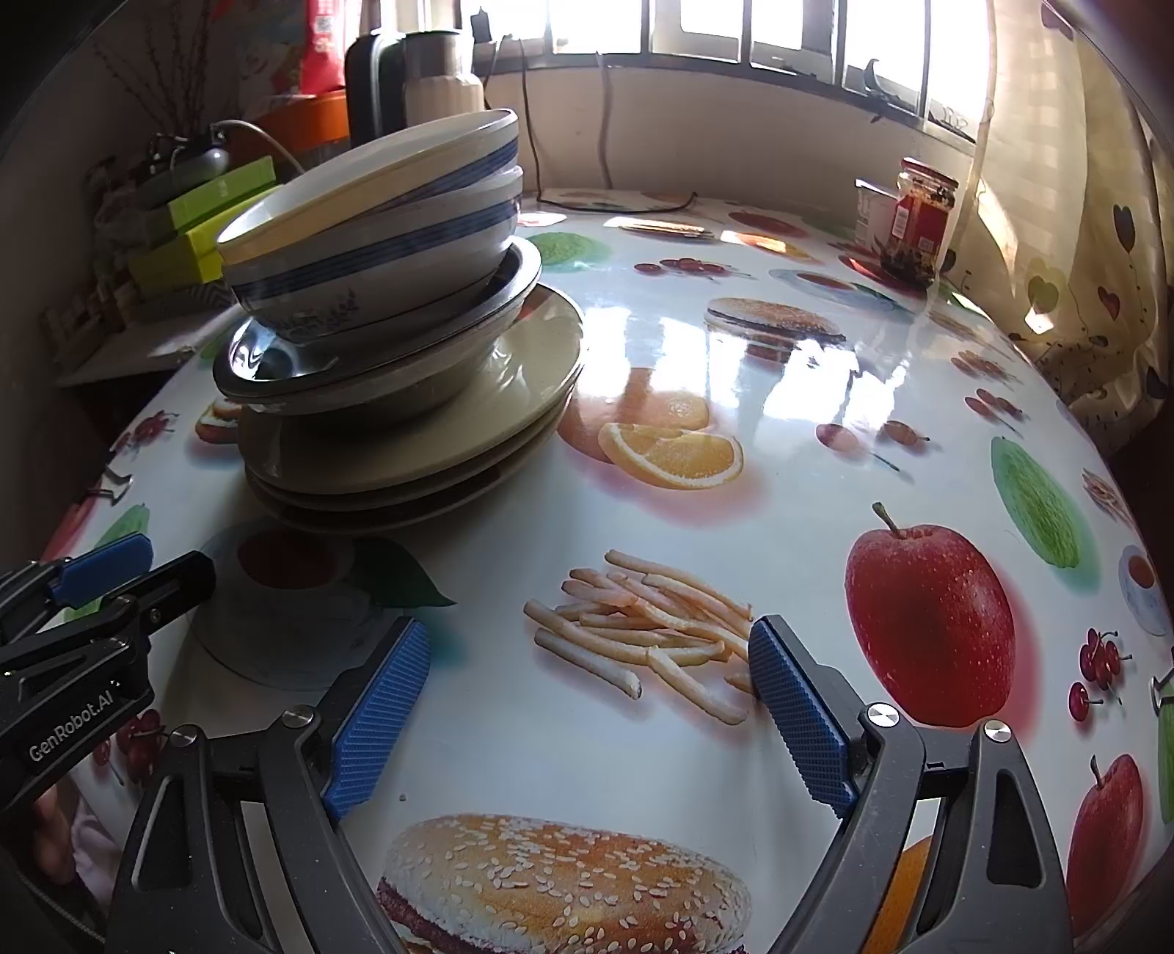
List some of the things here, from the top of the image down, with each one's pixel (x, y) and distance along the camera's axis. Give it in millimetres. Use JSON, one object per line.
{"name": "white bowl with blue stripes", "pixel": [437, 157], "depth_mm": 84}
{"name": "white cup", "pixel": [876, 204], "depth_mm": 346}
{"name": "white bowl with blue stripes", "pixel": [384, 264], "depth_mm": 96}
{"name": "beige plate", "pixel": [534, 364], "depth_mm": 156}
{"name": "metal bowl", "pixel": [263, 370], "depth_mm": 126}
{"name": "beige plate", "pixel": [399, 494], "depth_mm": 122}
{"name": "beige plate", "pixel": [383, 519], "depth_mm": 127}

